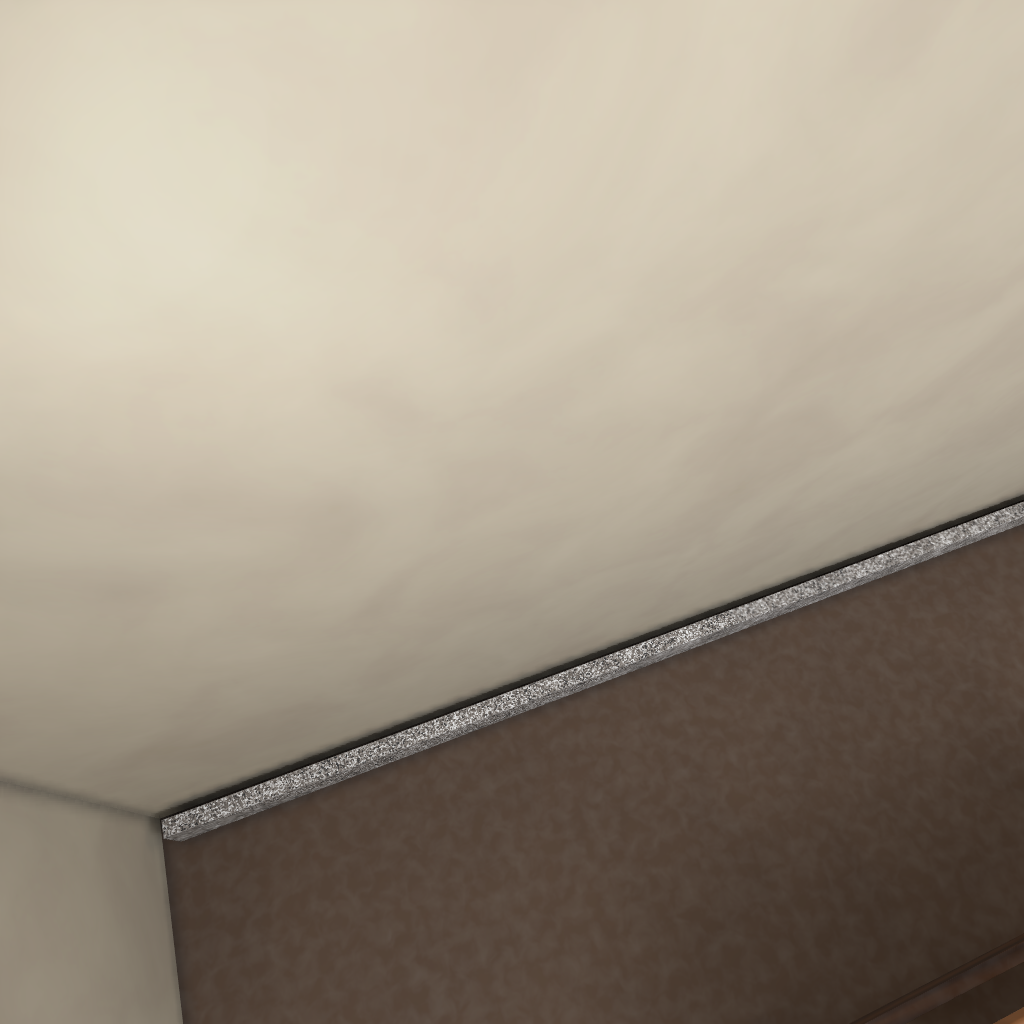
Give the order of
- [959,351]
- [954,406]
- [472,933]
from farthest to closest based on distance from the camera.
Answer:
1. [472,933]
2. [954,406]
3. [959,351]

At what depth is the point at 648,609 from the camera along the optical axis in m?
2.03

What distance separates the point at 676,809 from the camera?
2.06 m

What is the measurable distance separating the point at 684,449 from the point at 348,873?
1.57m

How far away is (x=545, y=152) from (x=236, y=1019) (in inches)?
85.23

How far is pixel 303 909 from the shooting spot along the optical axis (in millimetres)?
1921

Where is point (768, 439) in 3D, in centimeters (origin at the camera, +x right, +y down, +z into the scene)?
(49.9, -14.1, 133.3)

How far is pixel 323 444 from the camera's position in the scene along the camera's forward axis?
2.840ft

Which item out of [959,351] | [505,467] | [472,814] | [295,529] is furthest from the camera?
[472,814]

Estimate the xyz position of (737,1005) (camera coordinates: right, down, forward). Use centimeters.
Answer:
(60.2, 131.7, 182.9)

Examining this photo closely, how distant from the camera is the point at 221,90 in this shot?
0.49 meters

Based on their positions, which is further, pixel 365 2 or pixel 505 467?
pixel 505 467

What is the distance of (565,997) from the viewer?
6.008 ft

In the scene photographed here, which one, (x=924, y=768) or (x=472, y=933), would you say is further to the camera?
(x=924, y=768)

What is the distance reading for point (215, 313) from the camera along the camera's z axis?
0.65 meters

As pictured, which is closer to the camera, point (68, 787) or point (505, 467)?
point (505, 467)

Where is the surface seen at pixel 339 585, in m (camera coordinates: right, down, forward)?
(-0.302, 0.129, 1.200)

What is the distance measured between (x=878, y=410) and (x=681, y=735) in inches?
47.76

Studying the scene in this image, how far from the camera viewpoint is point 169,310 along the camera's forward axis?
0.63 m

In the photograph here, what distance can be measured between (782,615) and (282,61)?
2287 mm

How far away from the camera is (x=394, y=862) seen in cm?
198.3

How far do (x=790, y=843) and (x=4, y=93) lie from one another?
232.1cm

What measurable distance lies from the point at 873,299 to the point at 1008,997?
6.504 ft
